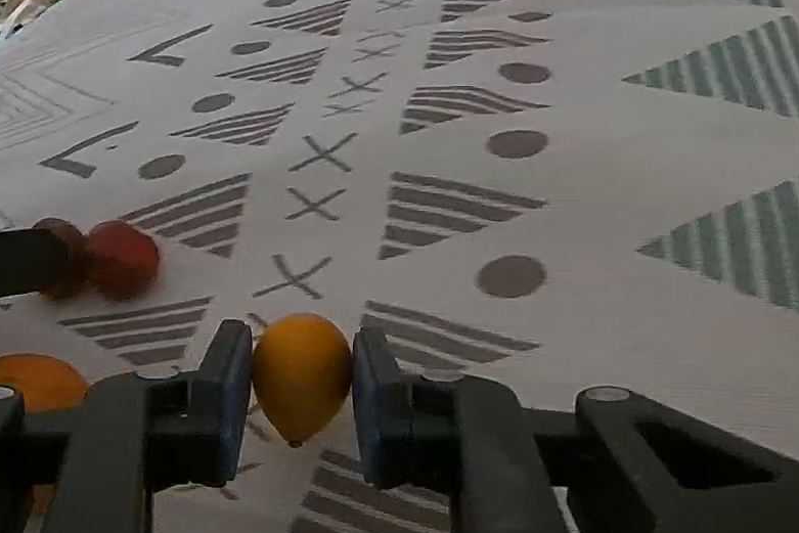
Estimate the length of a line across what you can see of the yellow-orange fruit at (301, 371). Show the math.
True size ≈ 2.2 cm
Opposite edges: (301, 314), (301, 444)
Size in pixels = 444 - 314 = 130 px
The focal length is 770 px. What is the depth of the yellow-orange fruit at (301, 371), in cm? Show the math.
Distance from the camera = focal length * true size / size in pixels = 770 * 2.2 / 130 = 13.0 cm
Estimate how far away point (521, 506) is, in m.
0.06
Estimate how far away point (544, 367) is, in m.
0.17
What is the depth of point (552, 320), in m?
0.18
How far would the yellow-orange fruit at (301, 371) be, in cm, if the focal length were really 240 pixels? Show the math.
Distance from the camera = focal length * true size / size in pixels = 240 * 2.2 / 130 = 4.1 cm
